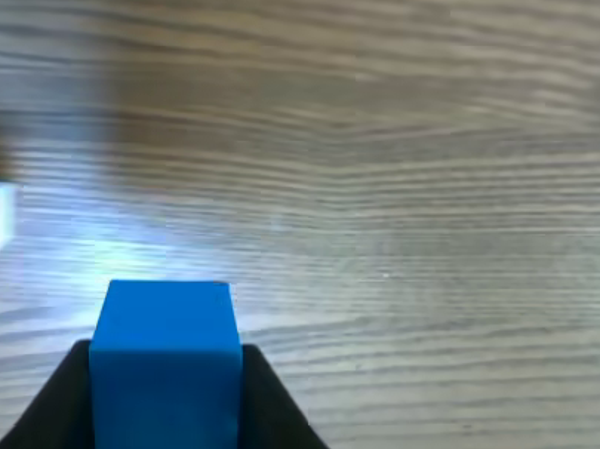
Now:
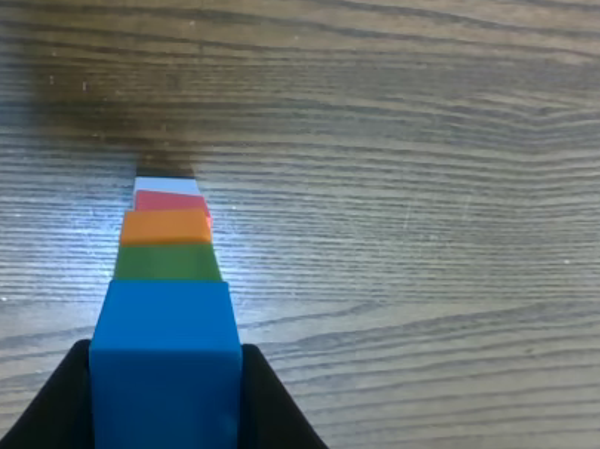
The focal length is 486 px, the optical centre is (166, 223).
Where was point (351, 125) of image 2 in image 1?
[156, 134]
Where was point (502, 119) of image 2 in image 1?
[303, 131]
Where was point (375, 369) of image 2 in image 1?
hidden
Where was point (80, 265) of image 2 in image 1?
out of view
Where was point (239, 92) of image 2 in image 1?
[45, 100]
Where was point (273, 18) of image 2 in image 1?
[72, 32]
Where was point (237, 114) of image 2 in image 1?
[45, 121]
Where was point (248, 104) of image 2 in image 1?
[54, 112]
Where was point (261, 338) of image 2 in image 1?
hidden
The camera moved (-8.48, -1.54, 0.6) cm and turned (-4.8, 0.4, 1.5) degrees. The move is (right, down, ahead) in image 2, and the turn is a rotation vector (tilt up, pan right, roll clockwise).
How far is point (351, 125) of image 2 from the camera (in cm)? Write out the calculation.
In image 1: (156, 134)
Lens distortion: small
Without the rotation = (156, 134) rotated by (4.8, -0.4, -1.5) degrees = (149, 91)
Shift in x = 149 - 351 = -202 px
Pixels from centre = 149 - 166 = -17 px
Depth = (focal length * move right - pixels from centre * move ahead) / shift = (486 * (-8.48) - (-17) * 0.6) / (-202) = (-4121.28 - (-10.2)) / (-202) = -4111.08 / (-202) = 20.4 cm
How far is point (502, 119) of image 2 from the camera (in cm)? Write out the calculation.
In image 1: (303, 131)
Lens distortion: small
Without the rotation = (303, 131) rotated by (4.8, -0.4, -1.5) degrees = (299, 85)
Shift in x = 299 - 502 = -203 px
Pixels from centre = 299 - 166 = 133 px
Depth = (focal length * move right - pixels from centre * move ahead) / shift = (486 * (-8.48) - 133 * 0.6) / (-203) = (-4121.28 - 79.8) / (-203) = -4201.08 / (-203) = 20.7 cm
